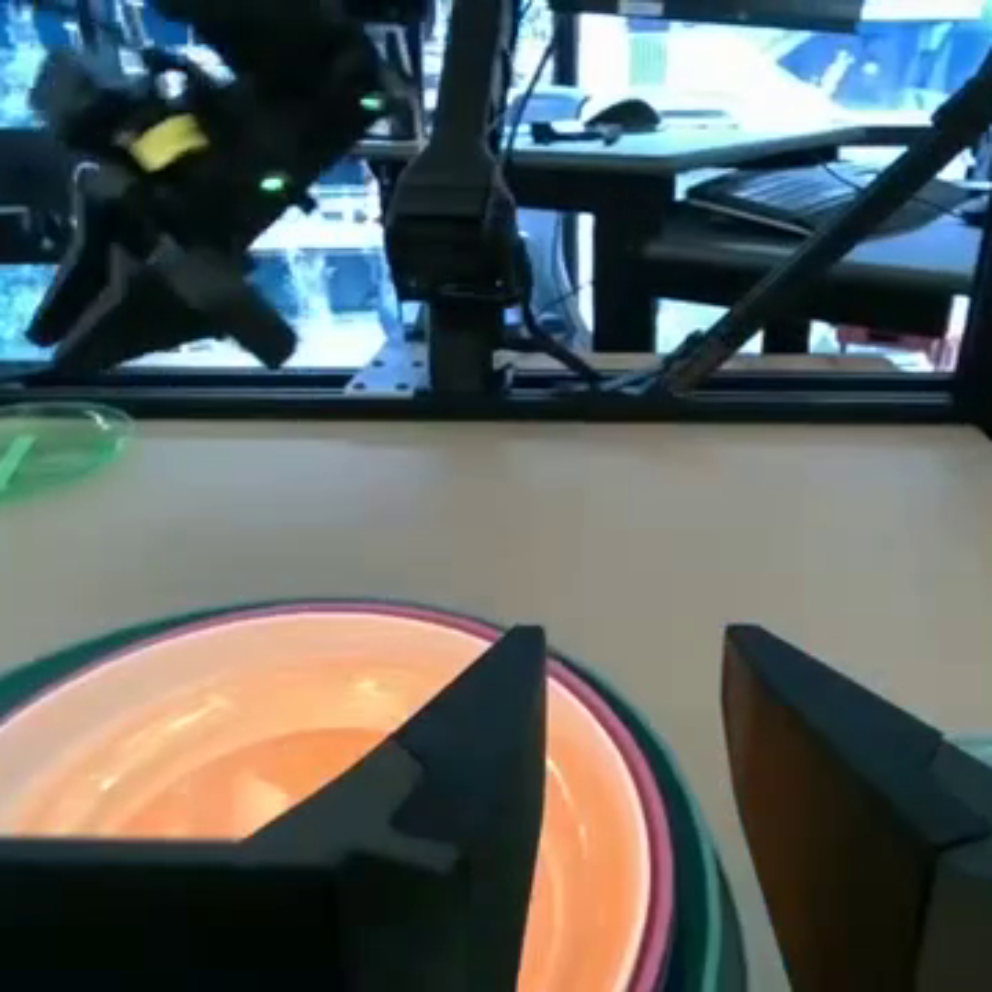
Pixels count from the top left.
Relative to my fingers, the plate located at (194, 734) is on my left.
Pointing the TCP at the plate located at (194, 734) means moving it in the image down.
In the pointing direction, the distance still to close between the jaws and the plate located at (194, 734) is 136mm.
